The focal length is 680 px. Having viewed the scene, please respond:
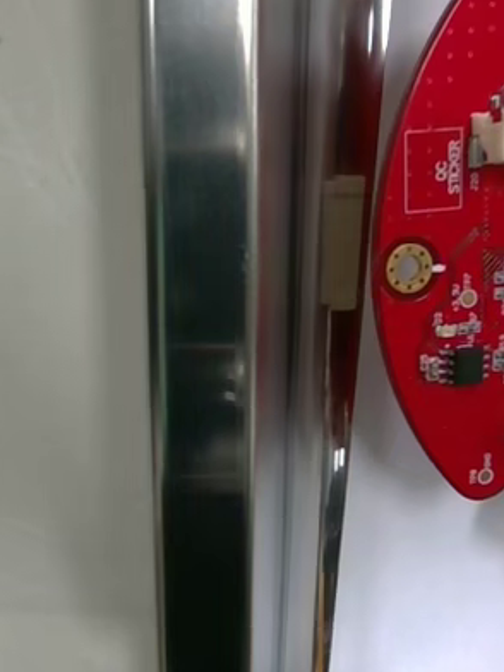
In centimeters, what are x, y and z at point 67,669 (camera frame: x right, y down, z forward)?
(-3.3, 6.0, 11.4)

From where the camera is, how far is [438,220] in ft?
0.289

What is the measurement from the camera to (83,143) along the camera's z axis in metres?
0.098

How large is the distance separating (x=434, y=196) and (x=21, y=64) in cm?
5.9

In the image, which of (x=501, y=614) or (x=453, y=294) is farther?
(x=501, y=614)

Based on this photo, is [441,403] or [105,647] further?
[105,647]

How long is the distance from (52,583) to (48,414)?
3.1cm

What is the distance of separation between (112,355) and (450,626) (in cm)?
7.3

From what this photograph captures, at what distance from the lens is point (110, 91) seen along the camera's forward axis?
97 mm

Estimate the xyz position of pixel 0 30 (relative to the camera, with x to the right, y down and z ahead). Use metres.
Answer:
(-0.034, -0.041, 0.095)

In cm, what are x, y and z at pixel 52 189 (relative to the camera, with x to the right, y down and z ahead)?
(-2.9, -2.1, 9.9)

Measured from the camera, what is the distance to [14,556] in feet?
0.360

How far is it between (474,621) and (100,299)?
0.271 feet

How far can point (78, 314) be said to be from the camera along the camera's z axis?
10.2cm

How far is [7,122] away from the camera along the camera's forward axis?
0.318ft

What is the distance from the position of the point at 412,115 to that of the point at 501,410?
0.041m

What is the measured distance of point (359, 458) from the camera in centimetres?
10.7

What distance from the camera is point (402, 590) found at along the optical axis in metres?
0.112

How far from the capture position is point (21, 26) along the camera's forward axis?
95 mm

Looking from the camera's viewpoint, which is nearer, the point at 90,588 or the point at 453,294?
the point at 453,294
